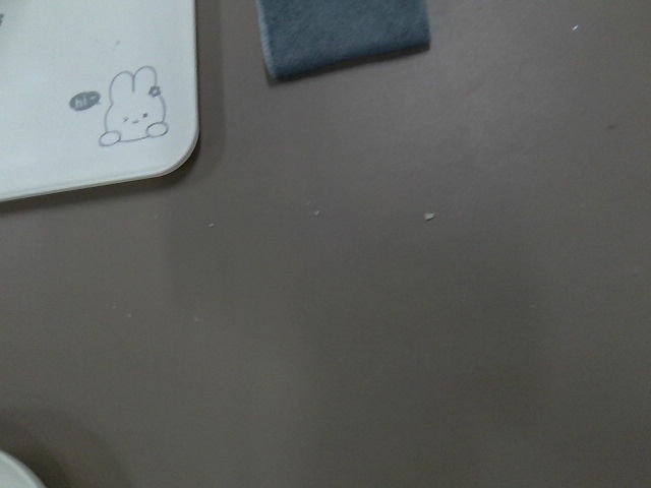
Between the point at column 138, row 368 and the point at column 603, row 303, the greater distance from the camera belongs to the point at column 138, row 368.
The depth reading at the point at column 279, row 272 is 0.330 meters.
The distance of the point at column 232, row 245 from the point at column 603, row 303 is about 0.245 meters.
